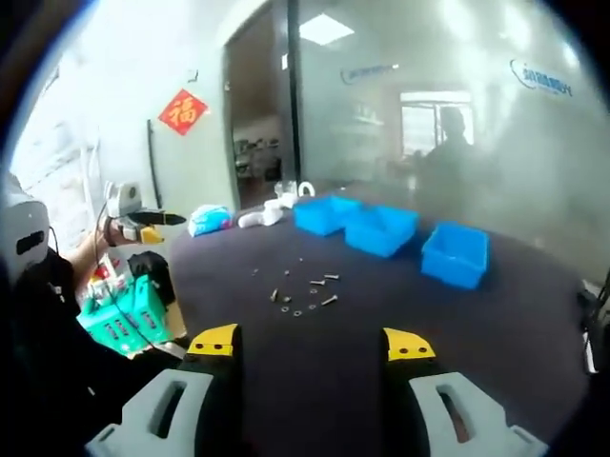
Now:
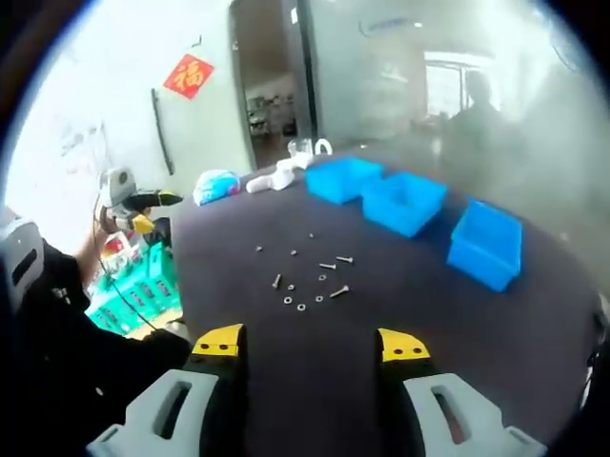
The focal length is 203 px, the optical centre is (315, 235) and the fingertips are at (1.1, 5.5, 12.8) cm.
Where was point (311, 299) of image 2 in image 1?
[305, 307]
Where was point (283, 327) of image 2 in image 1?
[281, 331]
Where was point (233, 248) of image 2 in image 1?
[230, 272]
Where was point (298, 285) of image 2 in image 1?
[293, 297]
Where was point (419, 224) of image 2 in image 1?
[396, 246]
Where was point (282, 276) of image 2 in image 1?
[278, 290]
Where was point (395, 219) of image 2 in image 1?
[373, 244]
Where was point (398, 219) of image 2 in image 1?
[377, 243]
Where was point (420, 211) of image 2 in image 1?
[396, 235]
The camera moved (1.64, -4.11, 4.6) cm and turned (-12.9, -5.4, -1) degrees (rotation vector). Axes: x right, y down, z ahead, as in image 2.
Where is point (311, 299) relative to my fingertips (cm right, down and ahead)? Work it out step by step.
Same point in image 1: (305, 307)
Lens distortion: small
Without the rotation = (305, 307) rotated by (12.9, 5.4, 1) degrees = (323, 259)
Shift in y = 259 - 299 = -40 px
Pixels from centre = 259 - 235 = 24 px
Depth = (focal length * move down - pixels from centre * move ahead) / shift = (203 * (-4.11) - 24 * 4.6) / (-40) = (-834.33 - 110.4) / (-40) = -944.73 / (-40) = 23.6 cm
Right of the camera ≈ -0.5 cm
Down from the camera ≈ 7.8 cm
Offset = (right, down, depth) - fingertips = (-0.5, 7.8, 23.6) - (1.1, 5.5, 12.8) = (-1.6, 2.3, 10.8) cm
If I closed now, would that point be between the fingertips? no
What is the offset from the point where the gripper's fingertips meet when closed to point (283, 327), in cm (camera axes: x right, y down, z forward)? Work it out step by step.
Same point in image 1: (281, 331)
Lens distortion: small
Without the rotation = (281, 331) rotated by (12.9, 5.4, 1) degrees = (301, 279)
Shift in y = 279 - 327 = -48 px
Pixels from centre = 279 - 235 = 44 px
Depth = (focal length * move down - pixels from centre * move ahead) / shift = (203 * (-4.11) - 44 * 4.6) / (-48) = (-834.33 - 202.4) / (-48) = -1036.73 / (-48) = 21.6 cm
Right of the camera ≈ -3.7 cm
Down from the camera ≈ 10.8 cm
Offset = (right, down, depth) - fingertips = (-3.7, 10.8, 21.6) - (1.1, 5.5, 12.8) = (-4.8, 5.3, 8.8) cm
If I closed now, would that point be between the fingertips? no
